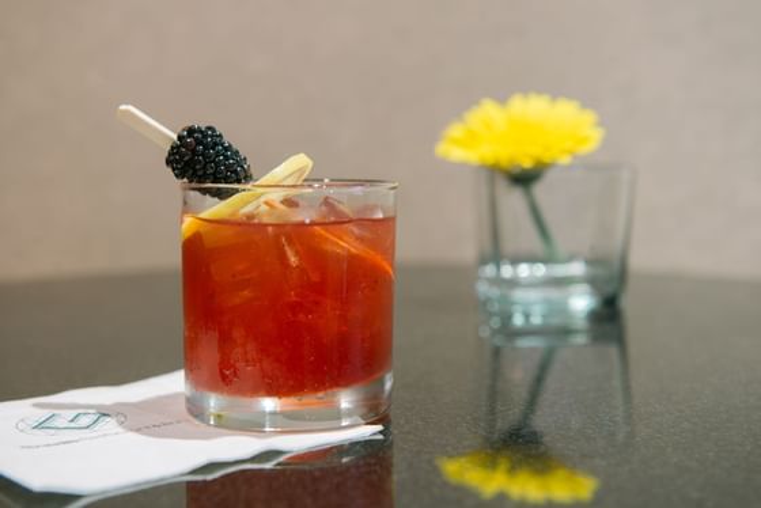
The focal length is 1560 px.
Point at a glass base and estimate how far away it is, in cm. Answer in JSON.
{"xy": [294, 408], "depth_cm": 57.3}
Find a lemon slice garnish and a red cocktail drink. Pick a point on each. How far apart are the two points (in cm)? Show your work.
Lemon slice garnish: pixel (252, 196), depth ≈ 56.6 cm
Red cocktail drink: pixel (288, 313), depth ≈ 57.4 cm
Difference across the image ≈ 4.5 cm
Depth difference = 57.4 - 56.6 = 0.8 cm
Straight-line distance = sqrt(difference across the image^2 + depth difference^2) = sqrt(4.5^2 + 0.8^2) = 4.6 cm
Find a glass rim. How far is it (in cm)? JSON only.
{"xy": [305, 184], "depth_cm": 58.8}
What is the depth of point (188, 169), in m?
0.59
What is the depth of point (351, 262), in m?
0.59
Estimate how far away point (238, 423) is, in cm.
57.4
